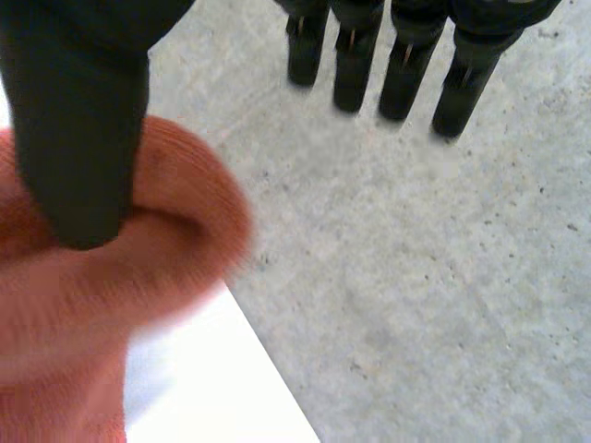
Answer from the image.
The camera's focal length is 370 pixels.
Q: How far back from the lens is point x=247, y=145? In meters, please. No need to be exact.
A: 0.58
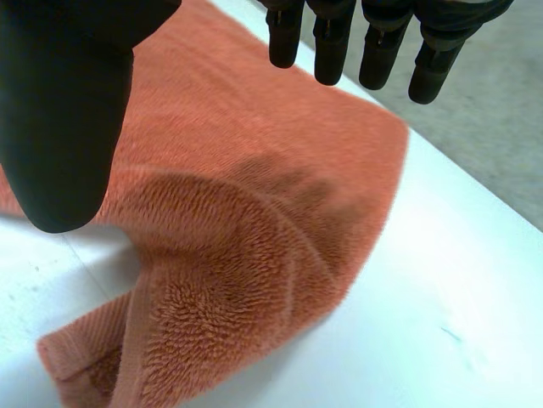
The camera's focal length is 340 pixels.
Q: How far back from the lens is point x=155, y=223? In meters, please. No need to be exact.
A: 0.15
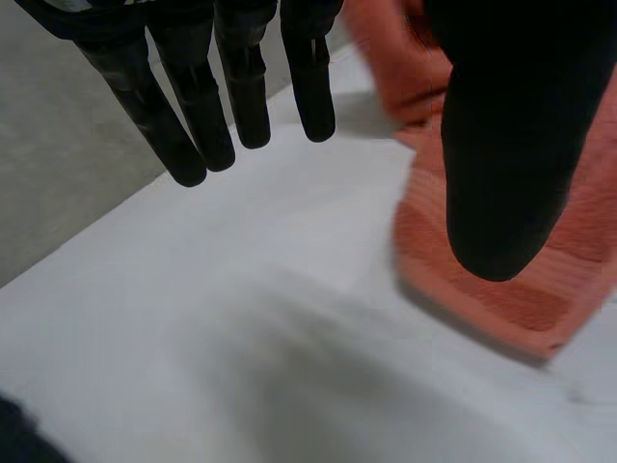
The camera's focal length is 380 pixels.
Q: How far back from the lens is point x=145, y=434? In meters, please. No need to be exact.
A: 0.23
